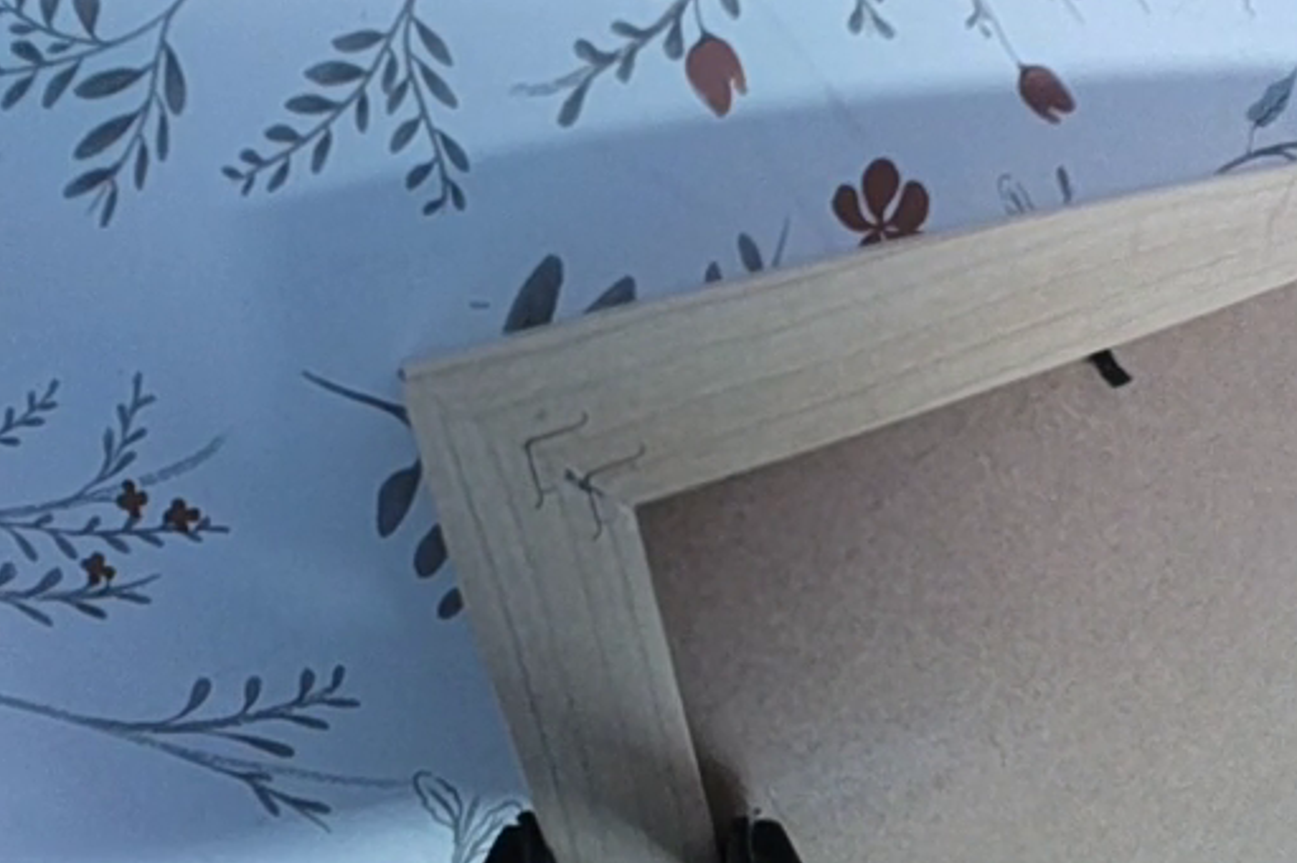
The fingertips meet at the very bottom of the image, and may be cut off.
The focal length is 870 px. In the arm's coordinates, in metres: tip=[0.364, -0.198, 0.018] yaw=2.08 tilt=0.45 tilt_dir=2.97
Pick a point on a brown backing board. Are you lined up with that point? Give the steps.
Brown backing board: at (1077, 663)
Going straight down, the gripper lands at: (639, 860)
Offset right in the picture ≈ 0.067 m
Offset up in the picture ≈ 0.014 m
Picture right, in the arm's axes = (cos(yaw), sin(yaw)) = (cos(2.08), sin(2.08)) = (-0.487, 0.873)
Picture up, in the arm's axes = (-sin(yaw), cos(yaw)) = (-0.873, -0.487)
Move = offset right · picture right + offset up · picture up = 0.067 · (-0.487, 0.873) + 0.014 · (-0.873, -0.487) = (-0.045, 0.052) m
Goal = tip + move = (0.364, -0.198) + (-0.045, 0.052) = (0.319, -0.146) m
Distance to move = √((-0.045)² + 0.052²) = 0.069 m
Lined up (within 0.02 m)? 0.069 ≥ 0.02, so no
